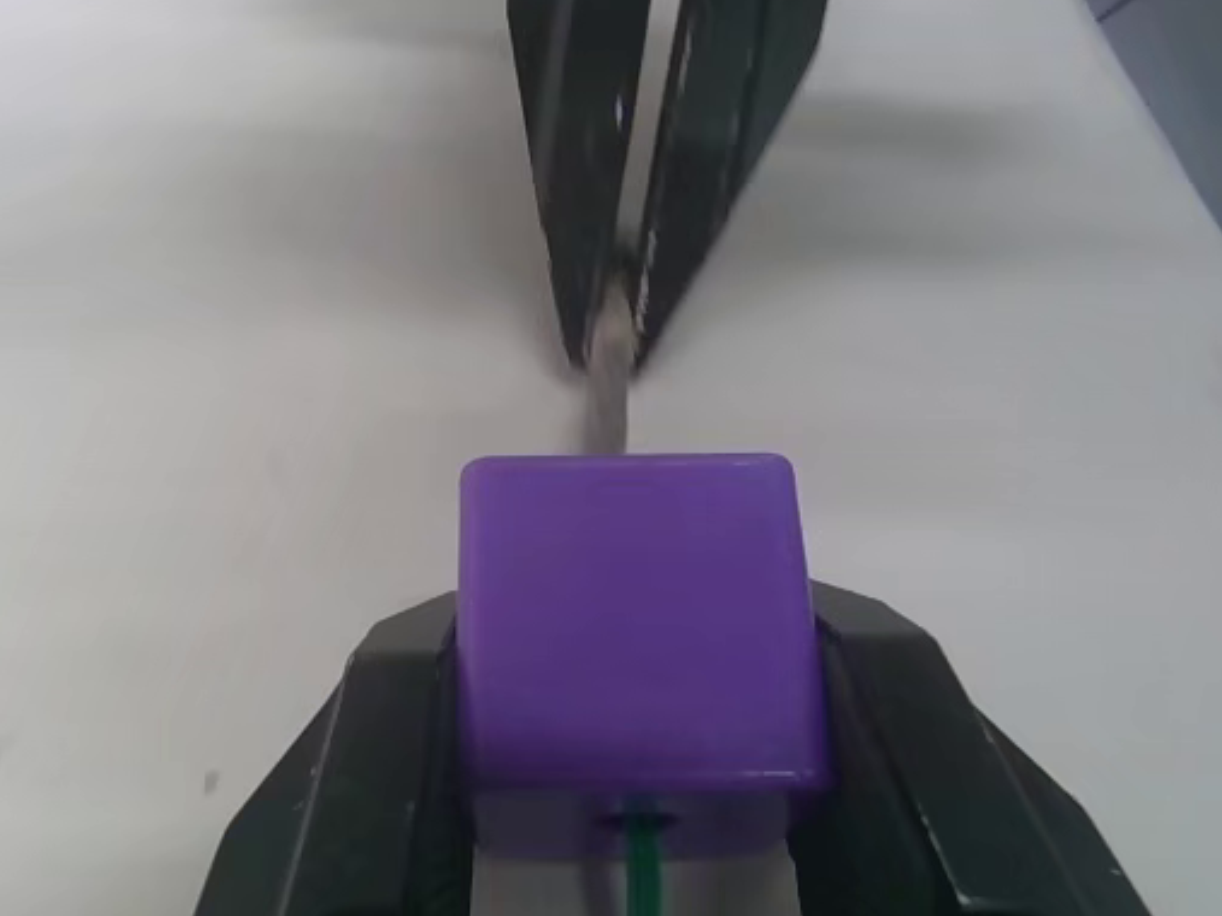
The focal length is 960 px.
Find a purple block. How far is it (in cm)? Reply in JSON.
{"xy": [637, 627], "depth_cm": 7.6}
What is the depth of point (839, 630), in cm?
7.7
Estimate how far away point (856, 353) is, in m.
0.12
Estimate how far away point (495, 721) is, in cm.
7.3
